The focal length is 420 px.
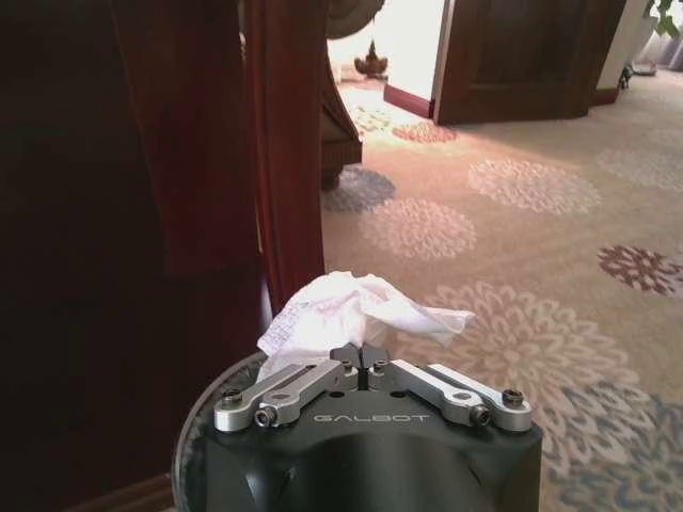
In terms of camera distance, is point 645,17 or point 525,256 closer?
point 525,256

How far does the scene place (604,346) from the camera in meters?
0.80

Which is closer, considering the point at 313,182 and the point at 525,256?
the point at 313,182

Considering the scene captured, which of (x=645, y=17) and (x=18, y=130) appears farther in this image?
(x=645, y=17)

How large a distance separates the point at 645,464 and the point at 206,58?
91.8cm

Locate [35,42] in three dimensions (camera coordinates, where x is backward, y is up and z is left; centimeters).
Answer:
(-56.9, 29.9, 41.5)

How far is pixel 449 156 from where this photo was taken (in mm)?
1633

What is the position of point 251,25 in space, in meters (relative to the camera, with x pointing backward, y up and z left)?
(-0.347, 0.196, 0.072)

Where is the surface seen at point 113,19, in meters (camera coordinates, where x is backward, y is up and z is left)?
(-0.588, 0.341, 0.319)

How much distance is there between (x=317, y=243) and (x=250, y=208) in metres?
0.40

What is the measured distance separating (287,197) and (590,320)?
2.410 ft

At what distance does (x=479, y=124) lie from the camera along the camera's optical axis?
1.99 metres

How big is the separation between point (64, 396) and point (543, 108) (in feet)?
7.26

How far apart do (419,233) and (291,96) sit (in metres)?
0.80

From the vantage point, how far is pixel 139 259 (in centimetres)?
79.1

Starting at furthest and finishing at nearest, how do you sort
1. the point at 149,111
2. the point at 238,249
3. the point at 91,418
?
1. the point at 238,249
2. the point at 149,111
3. the point at 91,418

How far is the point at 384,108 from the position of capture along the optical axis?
221.7cm

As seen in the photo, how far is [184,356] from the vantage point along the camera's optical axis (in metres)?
0.68

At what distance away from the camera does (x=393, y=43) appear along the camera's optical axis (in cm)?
217.1

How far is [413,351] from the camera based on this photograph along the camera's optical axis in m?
0.78

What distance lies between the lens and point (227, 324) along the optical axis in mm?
745

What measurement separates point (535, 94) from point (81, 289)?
2.04m

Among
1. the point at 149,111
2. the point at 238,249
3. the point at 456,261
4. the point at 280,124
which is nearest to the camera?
the point at 280,124
